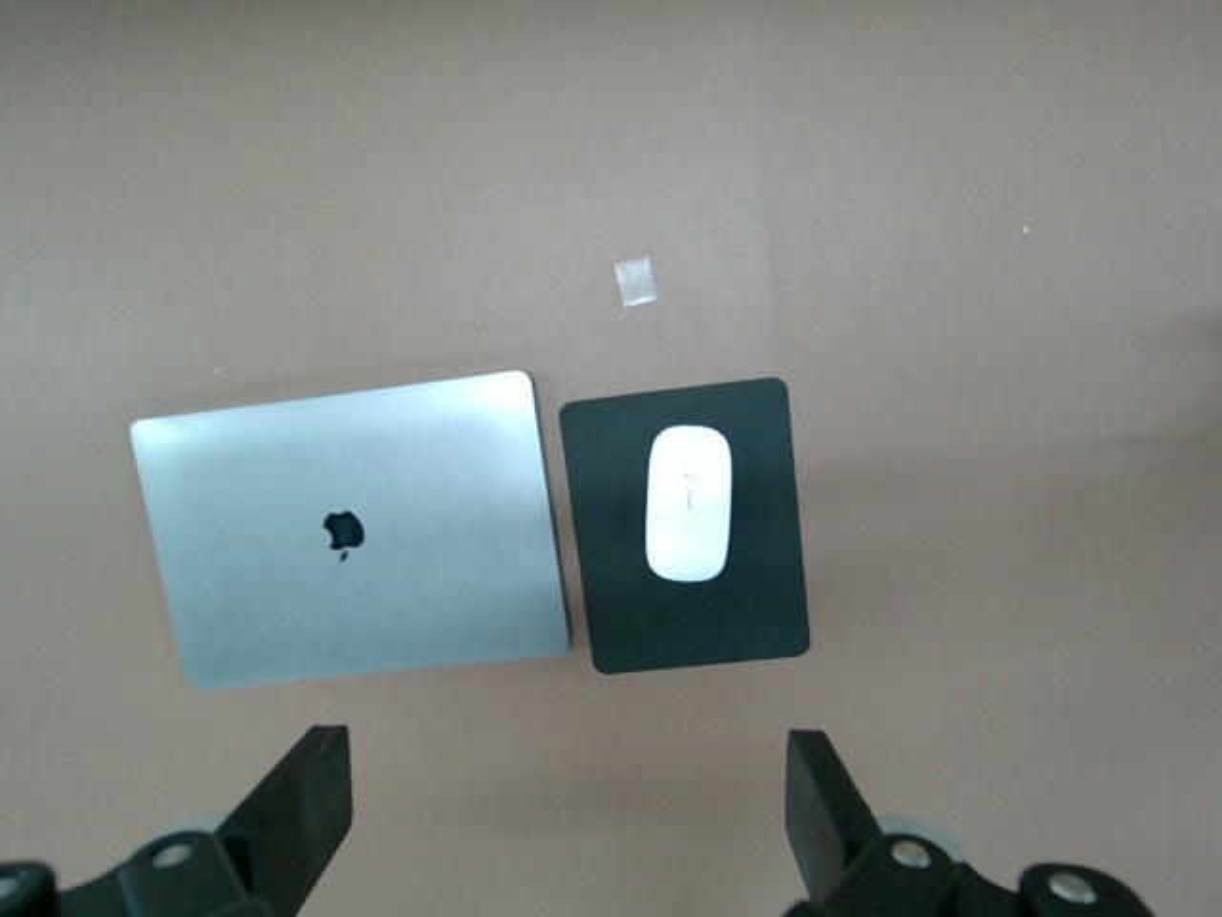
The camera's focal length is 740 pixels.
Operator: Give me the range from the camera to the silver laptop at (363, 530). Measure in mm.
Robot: about 550 mm
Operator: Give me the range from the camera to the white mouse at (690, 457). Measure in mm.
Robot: about 526 mm
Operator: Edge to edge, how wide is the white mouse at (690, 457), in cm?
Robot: about 6.0 cm
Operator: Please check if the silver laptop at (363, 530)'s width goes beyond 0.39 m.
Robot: no
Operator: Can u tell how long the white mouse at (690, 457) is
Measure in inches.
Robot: about 4.4 in
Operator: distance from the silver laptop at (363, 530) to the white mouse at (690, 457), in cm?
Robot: about 24.7 cm
